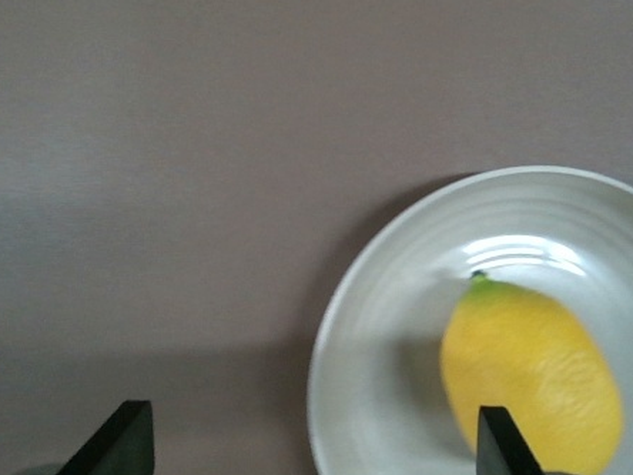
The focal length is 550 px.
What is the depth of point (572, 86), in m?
0.26
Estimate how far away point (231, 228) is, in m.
0.25
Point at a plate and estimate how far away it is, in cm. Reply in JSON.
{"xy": [572, 234], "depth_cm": 25.2}
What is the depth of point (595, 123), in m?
0.27
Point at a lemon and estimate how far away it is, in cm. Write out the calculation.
Pixel: (519, 353)
Edge pixels: (440, 349), (621, 409)
Apparent size = sqrt((621 - 440)**2 + (409 - 349)**2) = 191 px
Real size ~ 6.9 cm
Distance = focal length * real size / apparent size = 550 * 6.9 / 191 = 19.9 cm
